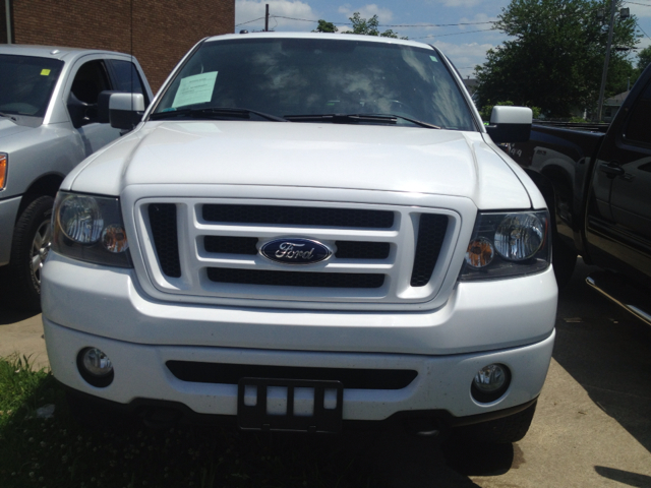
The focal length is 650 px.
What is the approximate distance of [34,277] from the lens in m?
4.43

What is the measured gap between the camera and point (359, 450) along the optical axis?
2.84 m

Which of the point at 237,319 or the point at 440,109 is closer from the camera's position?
the point at 237,319

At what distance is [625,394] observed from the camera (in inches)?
140

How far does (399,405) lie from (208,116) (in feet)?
5.92

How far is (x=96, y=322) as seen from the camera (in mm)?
2098

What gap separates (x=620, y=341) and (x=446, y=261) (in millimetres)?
2895

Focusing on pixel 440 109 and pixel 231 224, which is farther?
pixel 440 109

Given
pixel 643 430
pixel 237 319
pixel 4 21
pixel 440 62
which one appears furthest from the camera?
pixel 4 21

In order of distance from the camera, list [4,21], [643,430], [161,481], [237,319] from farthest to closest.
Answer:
[4,21]
[643,430]
[161,481]
[237,319]

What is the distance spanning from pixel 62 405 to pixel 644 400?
298 cm

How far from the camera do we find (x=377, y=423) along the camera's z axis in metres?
2.13

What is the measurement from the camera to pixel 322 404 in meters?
2.06

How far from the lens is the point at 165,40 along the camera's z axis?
24.8 metres

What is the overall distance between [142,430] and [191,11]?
26.3m

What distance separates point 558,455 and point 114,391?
1930 millimetres

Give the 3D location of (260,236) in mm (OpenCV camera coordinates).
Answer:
(-207, -24, 2074)

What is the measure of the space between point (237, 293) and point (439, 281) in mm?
661

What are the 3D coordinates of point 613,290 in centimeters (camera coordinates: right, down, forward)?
(170, 27, 381)

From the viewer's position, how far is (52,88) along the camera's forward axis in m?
5.05

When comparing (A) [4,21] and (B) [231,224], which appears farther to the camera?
(A) [4,21]

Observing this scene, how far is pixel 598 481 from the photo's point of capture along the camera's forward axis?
2.68 m

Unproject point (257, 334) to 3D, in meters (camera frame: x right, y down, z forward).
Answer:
(-0.21, 0.29, 2.04)
